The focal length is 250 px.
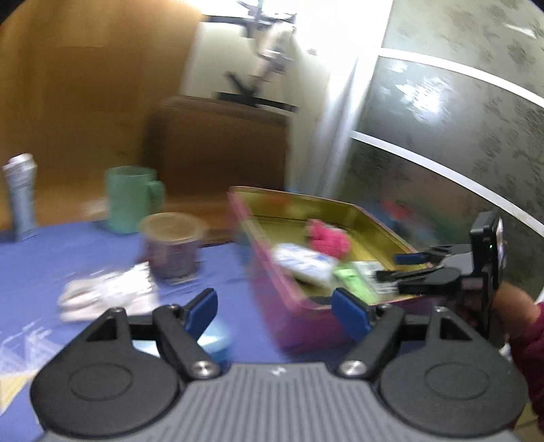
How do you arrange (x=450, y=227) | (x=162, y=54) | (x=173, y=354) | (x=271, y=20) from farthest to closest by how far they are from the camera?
(x=450, y=227)
(x=271, y=20)
(x=162, y=54)
(x=173, y=354)

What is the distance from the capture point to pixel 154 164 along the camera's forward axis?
0.450m

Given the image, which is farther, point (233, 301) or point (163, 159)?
point (163, 159)

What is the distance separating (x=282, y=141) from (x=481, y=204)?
1.709ft

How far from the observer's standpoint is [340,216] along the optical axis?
1.955 feet

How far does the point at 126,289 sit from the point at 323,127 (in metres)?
0.672

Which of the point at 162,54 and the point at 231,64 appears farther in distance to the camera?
the point at 231,64

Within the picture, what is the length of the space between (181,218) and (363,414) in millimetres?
352

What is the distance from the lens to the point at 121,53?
0.305 m

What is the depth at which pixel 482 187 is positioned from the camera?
434 millimetres

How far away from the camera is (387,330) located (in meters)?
0.076

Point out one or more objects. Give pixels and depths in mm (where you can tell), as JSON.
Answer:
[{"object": "blue worktop", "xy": [51, 252]}, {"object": "tin tray", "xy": [269, 272], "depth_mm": 273}, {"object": "crumpled white wrapper", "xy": [109, 296], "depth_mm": 223}, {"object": "lidded cup", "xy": [172, 245], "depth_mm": 291}, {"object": "green mug", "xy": [131, 201], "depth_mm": 368}]

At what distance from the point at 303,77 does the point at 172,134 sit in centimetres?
39.0

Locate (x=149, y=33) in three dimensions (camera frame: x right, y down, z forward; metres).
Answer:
(-0.243, -0.372, 0.313)

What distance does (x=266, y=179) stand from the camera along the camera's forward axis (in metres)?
0.640

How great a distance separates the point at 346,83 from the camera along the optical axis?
2.093ft

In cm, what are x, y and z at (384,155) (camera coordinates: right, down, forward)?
(28.9, -20.9, 62.7)

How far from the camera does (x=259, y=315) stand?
287mm
